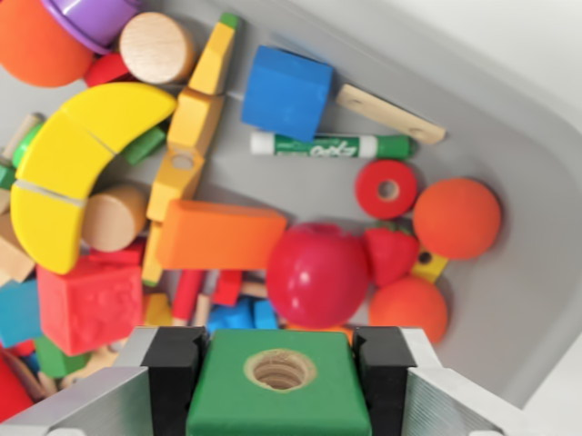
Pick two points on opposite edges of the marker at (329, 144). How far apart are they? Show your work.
Physical span ~ 12.0 cm
Edges: (251, 143), (415, 147)
Span in the image = sqrt((415 - 251)**2 + (147 - 143)**2) = 164 px
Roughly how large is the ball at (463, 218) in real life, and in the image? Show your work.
Physical span ~ 5.7 cm
Edges: (414, 218), (500, 218)
Span in the image = 500 - 414 = 86 px
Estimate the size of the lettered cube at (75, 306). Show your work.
Physical span ~ 7.2 cm
Edges: (40, 309), (141, 301)
Span in the image = sqrt((141 - 40)**2 + (309 - 301)**2) = 101 px
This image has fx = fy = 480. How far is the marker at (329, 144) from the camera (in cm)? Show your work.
Distance from the camera = focal length * physical span / span in the image = 480 * 12.0 / 164 = 35.1 cm
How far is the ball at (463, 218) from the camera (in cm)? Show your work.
Distance from the camera = focal length * physical span / span in the image = 480 * 5.7 / 86 = 31.8 cm
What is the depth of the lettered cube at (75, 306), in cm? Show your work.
Distance from the camera = focal length * physical span / span in the image = 480 * 7.2 / 101 = 34.2 cm
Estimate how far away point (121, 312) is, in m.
0.34
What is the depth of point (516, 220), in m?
0.33
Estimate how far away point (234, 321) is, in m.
0.36
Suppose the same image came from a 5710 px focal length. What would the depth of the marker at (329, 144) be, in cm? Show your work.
Distance from the camera = focal length * physical span / span in the image = 5710 * 12.0 / 164 = 417.8 cm
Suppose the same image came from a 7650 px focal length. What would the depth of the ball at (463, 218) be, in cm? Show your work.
Distance from the camera = focal length * physical span / span in the image = 7650 * 5.7 / 86 = 507.0 cm
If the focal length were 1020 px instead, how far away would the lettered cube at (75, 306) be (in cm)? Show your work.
Distance from the camera = focal length * physical span / span in the image = 1020 * 7.2 / 101 = 72.7 cm
